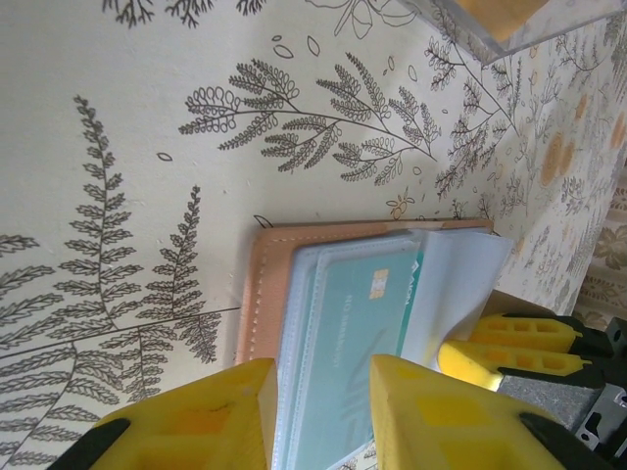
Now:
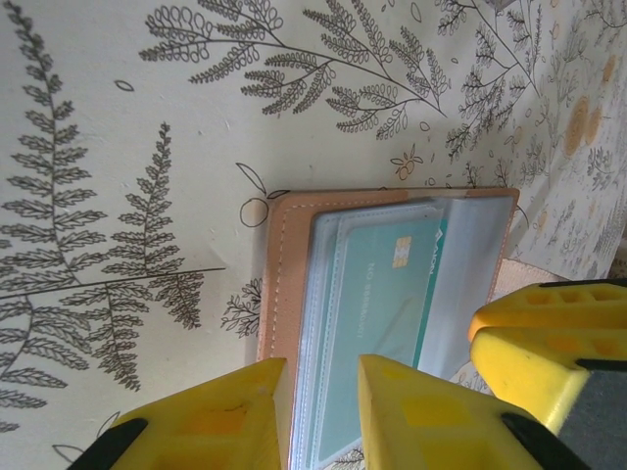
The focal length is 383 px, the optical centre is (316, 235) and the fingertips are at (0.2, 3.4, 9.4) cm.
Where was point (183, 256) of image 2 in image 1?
[205, 299]
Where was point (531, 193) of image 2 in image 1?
[510, 222]
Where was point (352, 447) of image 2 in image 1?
[341, 464]
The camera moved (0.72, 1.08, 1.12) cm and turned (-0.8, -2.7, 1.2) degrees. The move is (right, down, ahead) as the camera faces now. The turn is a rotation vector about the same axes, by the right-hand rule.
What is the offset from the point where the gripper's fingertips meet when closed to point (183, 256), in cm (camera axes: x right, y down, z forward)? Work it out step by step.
In image 1: (205, 299)
Lens distortion: small
With the camera's turn undone = (205, 299) rotated by (0.8, 2.7, -1.2) degrees = (226, 295)
Disparity in x = 226 − 183 = 43 px
Pixels from centre = 226 − 316 = -90 px
Depth = (focal length × move right − pixels from centre × move ahead) / disparity = (383 × 0.72 − (-90) × 1.12) / 43 = (275.76 − (-100.8)) / 43 = 376.56 / 43 = 8.8 cm
Right of the camera = (x − centre x) × depth / focal length = (183 − 316) × 8.8 / 383 = -3.1 cm
Down from the camera = (y − centre y) × depth / focal length = (256 − 235) × 8.8 / 383 = 0.5 cm
Offset = (right, down, depth) − fingertips = (-3.1, 0.5, 8.8) − (0.2, 3.4, 9.4) = (-3.3, -2.9, -0.6) cm
Between the fingers? no
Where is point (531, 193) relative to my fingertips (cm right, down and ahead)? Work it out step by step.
In image 1: (510, 222)
Lens distortion: small
With the camera's turn undone = (510, 222) rotated by (0.8, 2.7, -1.2) degrees = (533, 212)
Disparity in y = 212 − 193 = 19 px
Pixels from centre = 212 − 235 = -23 px
Depth = (focal length × move down − pixels from centre × move ahead) / disparity = (383 × 1.08 − (-23) × 1.12) / 19 = (413.64 − (-25.76)) / 19 = 439.4 / 19 = 23.1 cm
Right of the camera = (x − centre x) × depth / focal length = (531 − 316) × 23.1 / 383 = 13.0 cm
Down from the camera = (y − centre y) × depth / focal length = (193 − 235) × 23.1 / 383 = -2.5 cm
Offset = (right, down, depth) − fingertips = (13.0, -2.5, 23.1) − (0.2, 3.4, 9.4) = (12.8, -5.9, 13.7) cm
Between the fingers? no
